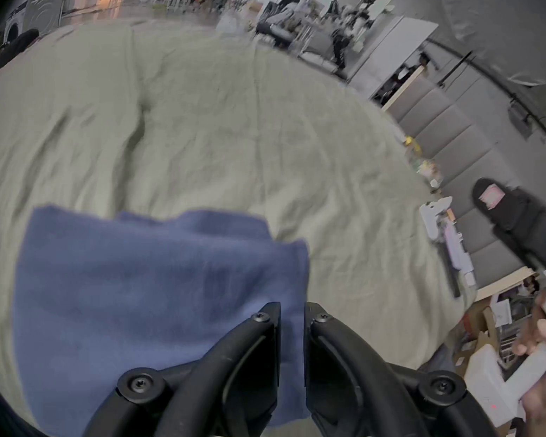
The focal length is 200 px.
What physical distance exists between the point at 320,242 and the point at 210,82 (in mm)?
345

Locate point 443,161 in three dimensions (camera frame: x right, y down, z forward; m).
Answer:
(0.776, -0.265, 0.672)

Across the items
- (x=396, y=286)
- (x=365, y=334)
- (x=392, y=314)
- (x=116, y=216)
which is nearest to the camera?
(x=116, y=216)

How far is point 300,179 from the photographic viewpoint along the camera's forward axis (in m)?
0.278

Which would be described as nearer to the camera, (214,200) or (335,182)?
(214,200)

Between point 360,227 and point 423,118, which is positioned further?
point 423,118

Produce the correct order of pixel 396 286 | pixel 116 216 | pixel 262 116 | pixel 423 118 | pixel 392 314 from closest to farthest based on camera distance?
pixel 116 216 < pixel 392 314 < pixel 396 286 < pixel 262 116 < pixel 423 118

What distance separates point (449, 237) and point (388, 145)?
0.383m

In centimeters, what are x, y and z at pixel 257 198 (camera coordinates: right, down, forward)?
(-1.7, -2.2, 22.7)

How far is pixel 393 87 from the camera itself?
2.772 m

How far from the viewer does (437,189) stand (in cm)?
67.0

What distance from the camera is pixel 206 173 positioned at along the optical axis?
0.697ft

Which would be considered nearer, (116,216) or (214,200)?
(116,216)

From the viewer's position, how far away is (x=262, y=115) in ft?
1.068

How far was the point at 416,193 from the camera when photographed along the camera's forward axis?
1.657 feet

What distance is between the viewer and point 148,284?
12.1 centimetres

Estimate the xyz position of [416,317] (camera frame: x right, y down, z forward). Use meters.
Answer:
(0.233, 0.166, 0.246)

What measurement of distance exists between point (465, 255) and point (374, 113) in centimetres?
74.0

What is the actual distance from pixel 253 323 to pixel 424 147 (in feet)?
3.596

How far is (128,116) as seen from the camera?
0.647 feet

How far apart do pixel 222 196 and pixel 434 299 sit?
1.407 feet

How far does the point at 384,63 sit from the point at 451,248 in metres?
2.956

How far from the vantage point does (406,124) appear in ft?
2.826
